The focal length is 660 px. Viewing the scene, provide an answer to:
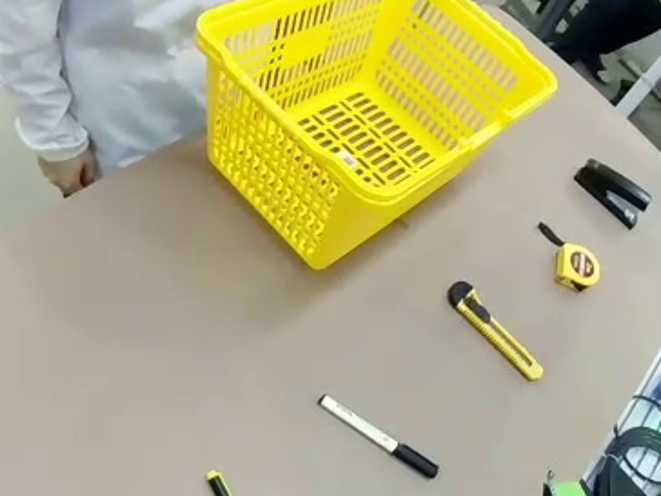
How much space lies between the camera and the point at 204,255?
2.221 feet

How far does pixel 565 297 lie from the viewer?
810mm

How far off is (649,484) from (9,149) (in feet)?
5.79

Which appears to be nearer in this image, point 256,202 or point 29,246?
point 29,246

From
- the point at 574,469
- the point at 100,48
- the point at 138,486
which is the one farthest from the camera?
the point at 100,48

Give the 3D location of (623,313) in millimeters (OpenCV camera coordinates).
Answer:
(399, 83, 832)

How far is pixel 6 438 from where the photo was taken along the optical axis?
51.2cm

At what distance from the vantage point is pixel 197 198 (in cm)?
71.3

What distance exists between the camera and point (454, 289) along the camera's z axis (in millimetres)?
745

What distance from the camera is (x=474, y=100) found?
0.80 m

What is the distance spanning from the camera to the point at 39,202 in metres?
1.67

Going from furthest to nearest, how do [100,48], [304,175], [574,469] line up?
[100,48] → [574,469] → [304,175]

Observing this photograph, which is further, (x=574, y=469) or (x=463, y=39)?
(x=463, y=39)

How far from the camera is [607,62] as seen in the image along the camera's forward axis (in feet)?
9.58

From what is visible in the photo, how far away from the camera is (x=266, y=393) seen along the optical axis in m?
0.61

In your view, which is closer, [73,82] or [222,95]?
[222,95]

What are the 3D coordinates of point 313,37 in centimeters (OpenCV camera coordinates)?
(-1.9, -24.5, 73.8)

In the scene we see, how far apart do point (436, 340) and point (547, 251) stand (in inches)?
9.41

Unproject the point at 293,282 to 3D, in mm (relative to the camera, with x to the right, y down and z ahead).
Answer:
(-39, 36, 692)

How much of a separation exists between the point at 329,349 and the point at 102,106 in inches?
17.64

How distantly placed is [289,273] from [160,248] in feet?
0.45

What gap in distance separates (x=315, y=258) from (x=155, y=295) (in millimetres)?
166

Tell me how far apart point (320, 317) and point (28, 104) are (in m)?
0.47
